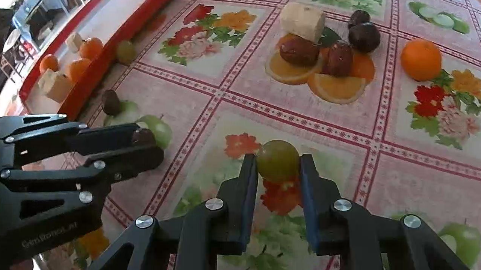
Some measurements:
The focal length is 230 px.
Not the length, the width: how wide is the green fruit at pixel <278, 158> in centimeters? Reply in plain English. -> From the image, the width of the green fruit at pixel <278, 158> is estimated at 2.1 cm.
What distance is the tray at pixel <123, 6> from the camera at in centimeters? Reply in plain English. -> In this image, the depth of the tray at pixel <123, 6> is roughly 29.6 cm.
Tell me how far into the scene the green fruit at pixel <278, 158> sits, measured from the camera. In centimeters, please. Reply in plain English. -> Along the camera's viewing axis, the green fruit at pixel <278, 158> is 11.3 cm out.
